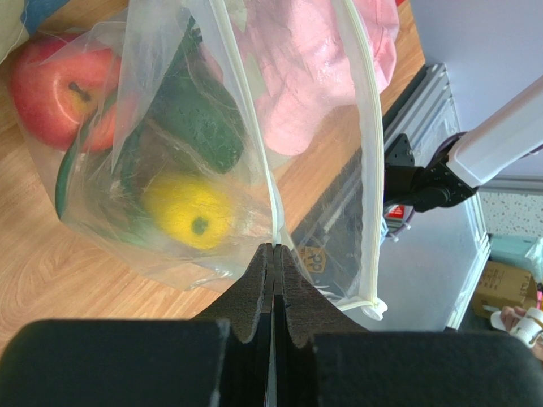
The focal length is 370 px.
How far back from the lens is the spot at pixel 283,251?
0.136 metres
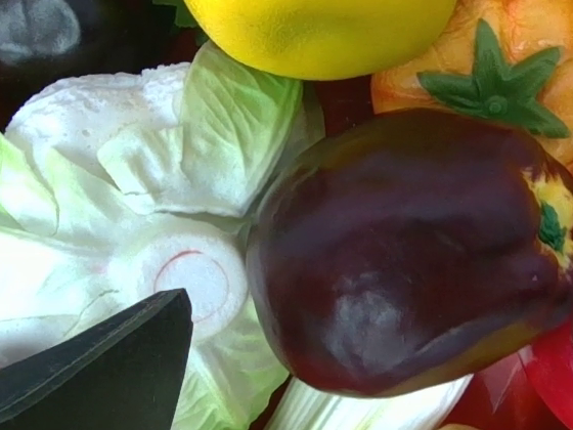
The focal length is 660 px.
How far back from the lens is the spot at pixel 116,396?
0.115 metres
